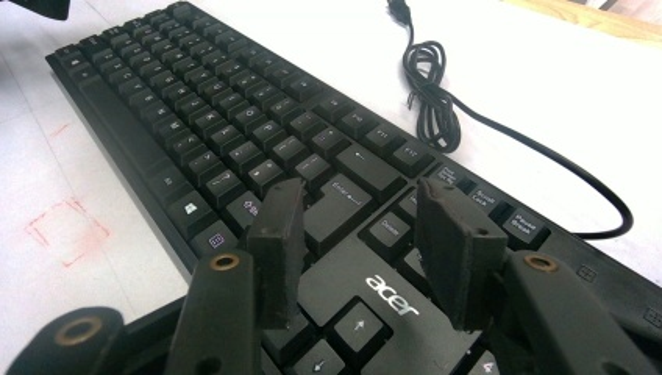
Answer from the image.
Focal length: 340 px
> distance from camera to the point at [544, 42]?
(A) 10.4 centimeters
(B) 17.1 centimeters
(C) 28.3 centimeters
C
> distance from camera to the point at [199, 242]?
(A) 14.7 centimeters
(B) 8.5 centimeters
A
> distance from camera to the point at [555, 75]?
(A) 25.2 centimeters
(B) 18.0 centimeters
A
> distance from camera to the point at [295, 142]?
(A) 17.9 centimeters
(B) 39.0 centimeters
A
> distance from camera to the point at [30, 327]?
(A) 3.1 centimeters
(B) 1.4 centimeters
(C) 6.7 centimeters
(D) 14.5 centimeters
D
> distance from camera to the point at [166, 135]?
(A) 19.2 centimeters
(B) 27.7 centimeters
A
